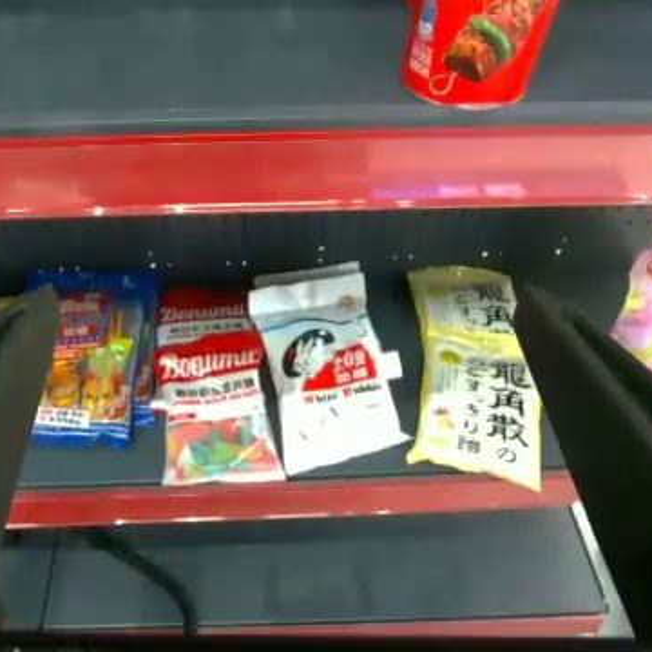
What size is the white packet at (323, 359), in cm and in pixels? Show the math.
Real size ~ 20.7 cm
Endpoints: (304, 283), (348, 459)
Size in pixels = sqrt((348 - 304)**2 + (459 - 283)**2) = 181 px
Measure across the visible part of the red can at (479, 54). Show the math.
Real size ~ 6.1 cm
Endpoints: (408, 54), (538, 54)
Size in pixels = 538 - 408 = 130 px
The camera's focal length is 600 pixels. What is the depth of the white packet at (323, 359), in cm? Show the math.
Distance = focal length * real size / size in pixels = 600 * 20.7 / 181 = 68.6 cm
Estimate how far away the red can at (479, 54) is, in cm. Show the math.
Distance = focal length * real size / size in pixels = 600 * 6.1 / 130 = 28.2 cm
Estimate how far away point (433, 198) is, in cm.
31.0
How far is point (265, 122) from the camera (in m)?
0.30
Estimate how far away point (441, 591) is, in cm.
91.7
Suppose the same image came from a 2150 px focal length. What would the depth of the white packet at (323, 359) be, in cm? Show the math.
Distance = focal length * real size / size in pixels = 2150 * 20.7 / 181 = 245.9 cm
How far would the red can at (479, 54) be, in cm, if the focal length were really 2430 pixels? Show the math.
Distance = focal length * real size / size in pixels = 2430 * 6.1 / 130 = 114.0 cm
